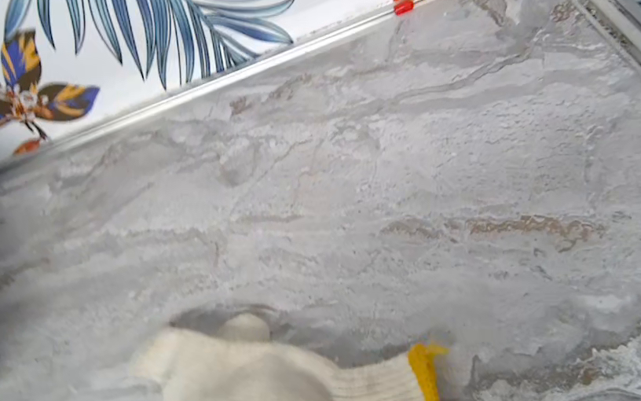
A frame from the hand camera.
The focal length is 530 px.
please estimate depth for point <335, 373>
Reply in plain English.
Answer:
Judging by eye, point <335, 373> is 0.271 m from the camera.
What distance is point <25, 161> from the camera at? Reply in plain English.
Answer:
The distance from the camera to point <25, 161> is 0.510 m.
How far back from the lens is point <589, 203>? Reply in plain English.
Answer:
The camera is separated from point <589, 203> by 0.291 m.
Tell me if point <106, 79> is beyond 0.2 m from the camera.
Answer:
yep
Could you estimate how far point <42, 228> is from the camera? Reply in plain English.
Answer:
The distance from the camera to point <42, 228> is 0.437 m.
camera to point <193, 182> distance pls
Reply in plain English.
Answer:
Point <193, 182> appears at a camera distance of 0.410 m.
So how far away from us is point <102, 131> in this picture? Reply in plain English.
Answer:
Looking through the camera, point <102, 131> is about 0.484 m away.
